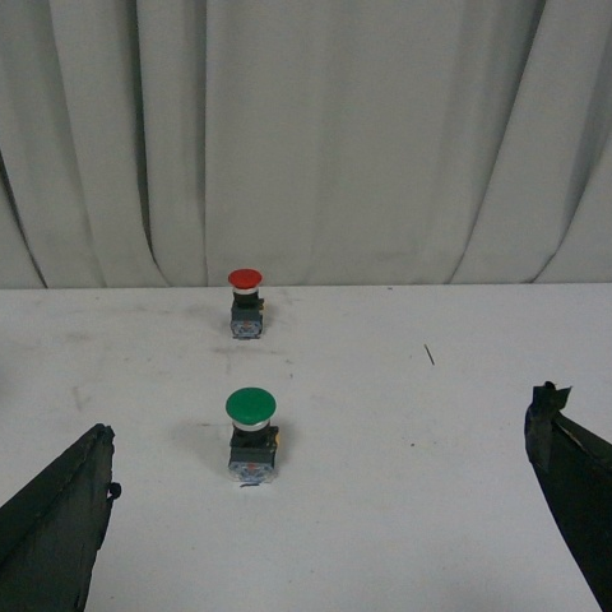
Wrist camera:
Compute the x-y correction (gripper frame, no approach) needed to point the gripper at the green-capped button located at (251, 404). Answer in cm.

Left: 1.5 centimetres and down: 18.5 centimetres

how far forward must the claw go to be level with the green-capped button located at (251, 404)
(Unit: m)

0.224 metres

